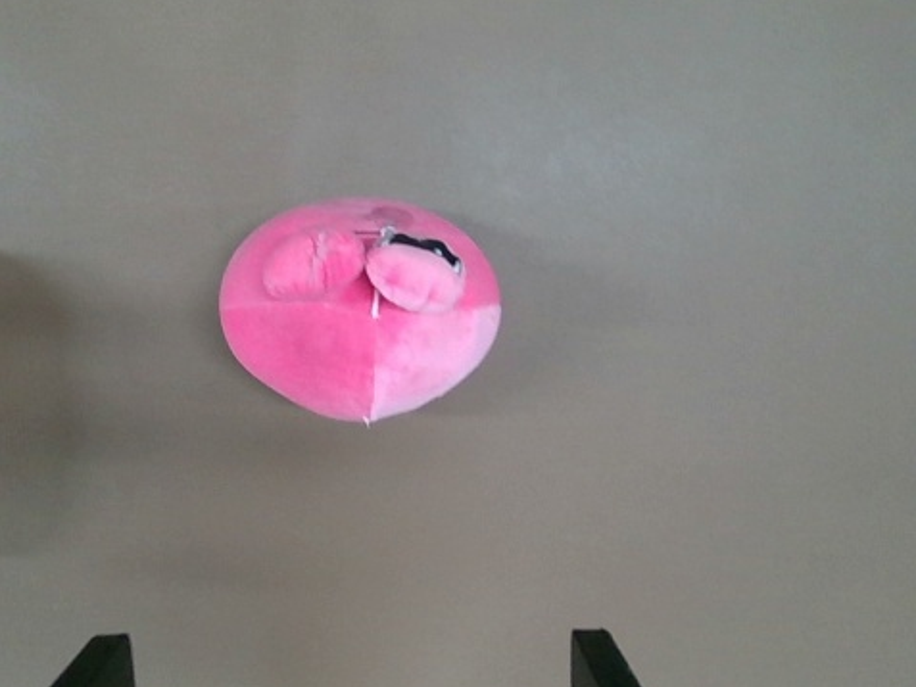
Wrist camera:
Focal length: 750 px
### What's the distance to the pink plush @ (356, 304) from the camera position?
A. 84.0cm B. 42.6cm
B

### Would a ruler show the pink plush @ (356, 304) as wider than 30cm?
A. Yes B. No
B

